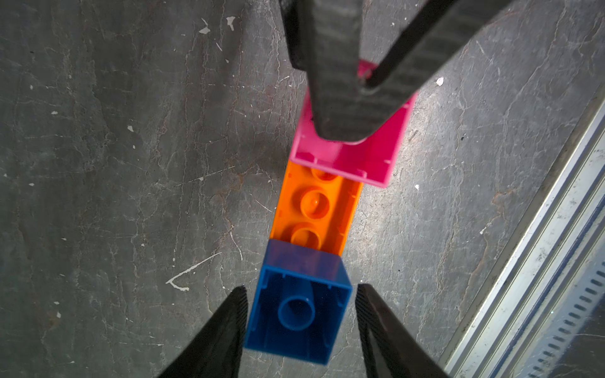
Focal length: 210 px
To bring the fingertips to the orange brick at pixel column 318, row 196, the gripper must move 7 mm right, 42 mm up and 16 mm forward.
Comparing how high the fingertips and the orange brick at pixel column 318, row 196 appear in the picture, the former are lower.
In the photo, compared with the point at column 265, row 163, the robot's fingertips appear lower.
